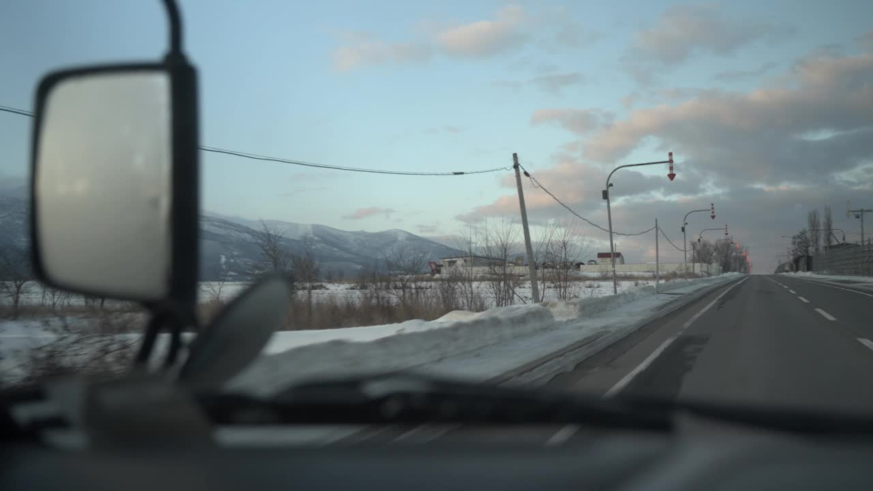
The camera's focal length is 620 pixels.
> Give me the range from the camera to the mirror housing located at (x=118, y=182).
Around 89.7 cm
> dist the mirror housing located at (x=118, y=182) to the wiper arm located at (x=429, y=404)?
Around 56.8 cm
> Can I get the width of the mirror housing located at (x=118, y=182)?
Around 24.5 cm
